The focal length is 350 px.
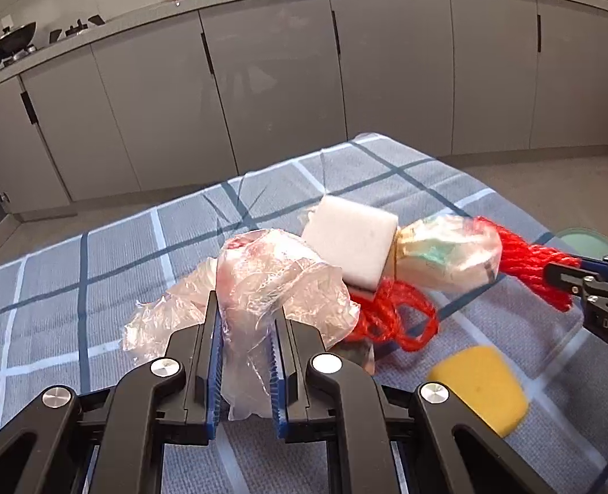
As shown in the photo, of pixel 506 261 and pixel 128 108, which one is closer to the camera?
pixel 506 261

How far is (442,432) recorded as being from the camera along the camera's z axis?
0.195 feet

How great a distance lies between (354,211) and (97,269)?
308mm

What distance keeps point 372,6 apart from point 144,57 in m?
0.794

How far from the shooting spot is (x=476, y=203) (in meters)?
0.390

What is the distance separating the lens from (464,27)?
97.1 centimetres

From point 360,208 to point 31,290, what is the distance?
396mm

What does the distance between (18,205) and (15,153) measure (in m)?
0.325

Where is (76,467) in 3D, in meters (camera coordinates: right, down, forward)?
(-0.043, 0.047, 0.051)

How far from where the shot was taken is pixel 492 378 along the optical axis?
202 millimetres

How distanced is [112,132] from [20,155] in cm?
53.2

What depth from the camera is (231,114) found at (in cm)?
116.5

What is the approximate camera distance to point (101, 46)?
0.947 meters

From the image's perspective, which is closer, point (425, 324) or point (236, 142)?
point (425, 324)

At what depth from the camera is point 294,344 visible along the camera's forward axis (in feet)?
0.296

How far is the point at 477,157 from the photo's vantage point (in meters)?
1.311

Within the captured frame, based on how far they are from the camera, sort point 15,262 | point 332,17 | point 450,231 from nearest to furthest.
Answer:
point 450,231
point 15,262
point 332,17

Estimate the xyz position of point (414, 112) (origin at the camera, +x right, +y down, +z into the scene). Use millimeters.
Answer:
(417, -471, 1182)

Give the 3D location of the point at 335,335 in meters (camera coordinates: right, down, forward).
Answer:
(0.012, 0.033, 0.130)

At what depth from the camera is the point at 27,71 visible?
952mm

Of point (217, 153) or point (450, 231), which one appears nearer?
point (450, 231)

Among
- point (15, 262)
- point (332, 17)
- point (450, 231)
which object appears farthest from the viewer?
point (332, 17)

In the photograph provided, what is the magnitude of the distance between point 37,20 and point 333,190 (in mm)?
2003
